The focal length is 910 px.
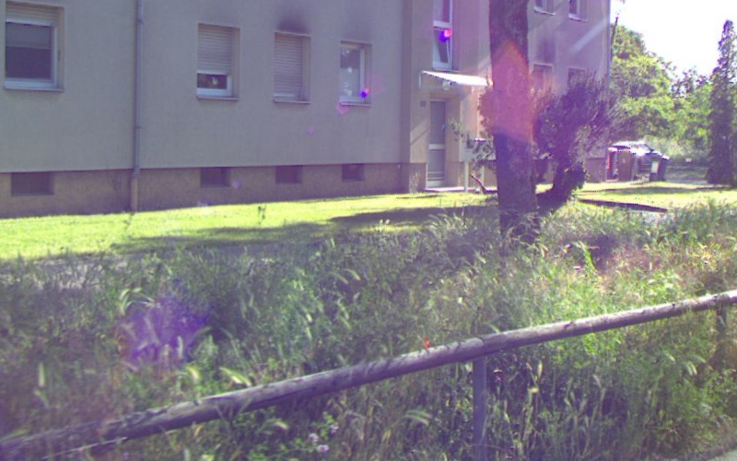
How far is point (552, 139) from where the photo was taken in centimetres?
1947

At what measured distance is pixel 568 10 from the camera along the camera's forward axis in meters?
26.8

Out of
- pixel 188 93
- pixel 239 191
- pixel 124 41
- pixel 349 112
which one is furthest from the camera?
pixel 349 112

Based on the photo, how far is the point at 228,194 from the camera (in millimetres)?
17433

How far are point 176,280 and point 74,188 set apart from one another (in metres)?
8.53

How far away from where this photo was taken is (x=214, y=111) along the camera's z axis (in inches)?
664

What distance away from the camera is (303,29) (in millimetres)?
18502

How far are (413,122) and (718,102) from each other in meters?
12.8

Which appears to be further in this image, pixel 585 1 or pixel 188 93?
pixel 585 1

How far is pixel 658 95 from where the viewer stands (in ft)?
209

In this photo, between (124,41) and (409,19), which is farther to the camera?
(409,19)

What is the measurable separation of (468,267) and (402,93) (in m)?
14.4

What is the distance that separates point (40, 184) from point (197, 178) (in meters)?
3.19

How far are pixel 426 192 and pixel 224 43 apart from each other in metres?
5.27

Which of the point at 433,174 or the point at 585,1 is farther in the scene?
the point at 585,1

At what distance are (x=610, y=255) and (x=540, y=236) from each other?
3.85 feet

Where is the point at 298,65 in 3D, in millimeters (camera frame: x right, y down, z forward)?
(-1479, -3291, 18775)

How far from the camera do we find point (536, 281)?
273 inches

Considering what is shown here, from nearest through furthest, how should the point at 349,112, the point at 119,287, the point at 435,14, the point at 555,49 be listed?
the point at 119,287
the point at 349,112
the point at 435,14
the point at 555,49

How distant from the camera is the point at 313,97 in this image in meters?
18.9

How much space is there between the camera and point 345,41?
19902 millimetres

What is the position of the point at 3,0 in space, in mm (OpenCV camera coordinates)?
(-5630, -3402, 13387)

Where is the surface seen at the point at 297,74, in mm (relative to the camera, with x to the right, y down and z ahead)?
(-1488, -3127, 18792)
